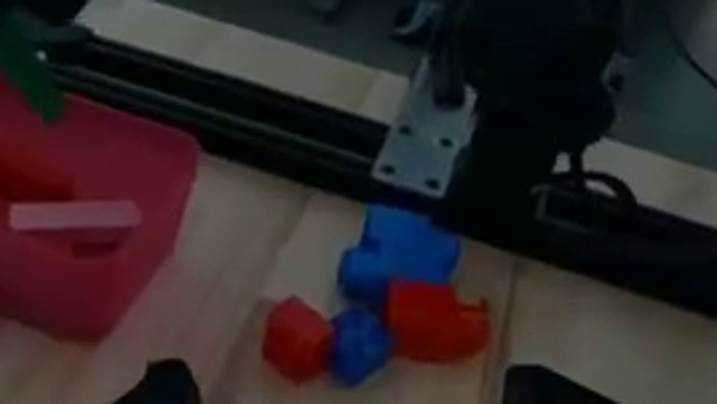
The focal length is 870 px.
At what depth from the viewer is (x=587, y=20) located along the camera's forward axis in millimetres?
480

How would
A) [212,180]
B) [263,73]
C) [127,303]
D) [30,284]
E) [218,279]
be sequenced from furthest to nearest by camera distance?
[263,73]
[212,180]
[218,279]
[127,303]
[30,284]

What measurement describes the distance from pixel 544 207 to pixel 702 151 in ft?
6.620

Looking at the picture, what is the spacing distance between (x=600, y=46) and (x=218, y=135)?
253 millimetres

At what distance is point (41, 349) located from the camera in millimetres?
429

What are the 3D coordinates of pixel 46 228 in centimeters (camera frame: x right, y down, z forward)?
(-17.2, 1.5, 46.3)

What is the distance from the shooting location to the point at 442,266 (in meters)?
0.515

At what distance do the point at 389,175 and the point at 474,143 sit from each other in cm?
5.9

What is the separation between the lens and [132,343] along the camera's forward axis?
0.446 m

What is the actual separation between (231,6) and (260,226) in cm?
212.0

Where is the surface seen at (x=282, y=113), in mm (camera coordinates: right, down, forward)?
(-56, -63, 625)

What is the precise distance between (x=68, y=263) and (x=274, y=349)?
11.5 cm

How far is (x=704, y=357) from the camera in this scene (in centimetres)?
53.5

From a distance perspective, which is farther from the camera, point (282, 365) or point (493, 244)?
point (493, 244)

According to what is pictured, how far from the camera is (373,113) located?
673 millimetres

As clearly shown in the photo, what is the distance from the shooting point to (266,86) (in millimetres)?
674

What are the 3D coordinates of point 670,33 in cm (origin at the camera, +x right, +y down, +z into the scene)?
(103.7, -56.1, 304.6)

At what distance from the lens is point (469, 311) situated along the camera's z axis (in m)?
0.485

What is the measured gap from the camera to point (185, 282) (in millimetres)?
492

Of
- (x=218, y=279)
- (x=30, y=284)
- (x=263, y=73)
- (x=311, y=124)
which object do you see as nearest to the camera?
(x=30, y=284)

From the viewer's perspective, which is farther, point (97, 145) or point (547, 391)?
point (97, 145)

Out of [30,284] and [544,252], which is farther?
[544,252]

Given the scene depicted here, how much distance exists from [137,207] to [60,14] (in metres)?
0.237
